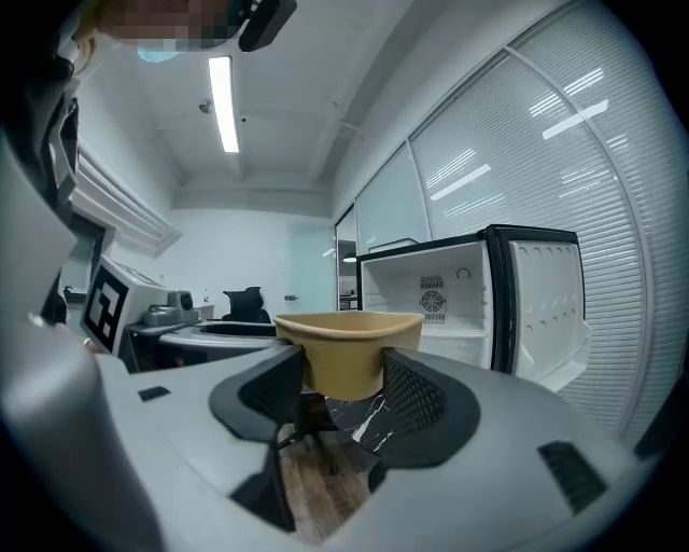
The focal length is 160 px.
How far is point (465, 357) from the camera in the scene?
1.538 ft

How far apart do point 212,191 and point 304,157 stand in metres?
1.78

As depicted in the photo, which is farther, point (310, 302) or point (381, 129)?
point (310, 302)

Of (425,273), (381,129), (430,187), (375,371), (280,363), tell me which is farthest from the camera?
(381,129)

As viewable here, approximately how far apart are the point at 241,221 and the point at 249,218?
5.49 inches

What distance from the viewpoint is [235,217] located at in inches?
94.15

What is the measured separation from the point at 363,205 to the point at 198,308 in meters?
2.58

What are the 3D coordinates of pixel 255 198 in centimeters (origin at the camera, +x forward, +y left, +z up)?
(256.9, 160.2, 131.4)

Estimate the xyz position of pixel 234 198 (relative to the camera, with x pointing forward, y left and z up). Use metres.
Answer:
(2.422, 1.965, 1.298)

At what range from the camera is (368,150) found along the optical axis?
1.77 meters

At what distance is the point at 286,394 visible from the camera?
71 millimetres

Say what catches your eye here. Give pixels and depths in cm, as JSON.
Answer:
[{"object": "fridge", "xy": [463, 297], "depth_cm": 50.9}]

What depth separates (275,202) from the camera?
2.69 m

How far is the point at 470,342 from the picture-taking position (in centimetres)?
46.7

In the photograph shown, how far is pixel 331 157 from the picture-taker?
2.56 m

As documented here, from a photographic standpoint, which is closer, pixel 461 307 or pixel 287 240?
pixel 461 307

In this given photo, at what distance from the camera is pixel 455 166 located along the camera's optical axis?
808mm

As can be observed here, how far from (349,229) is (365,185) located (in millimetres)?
852
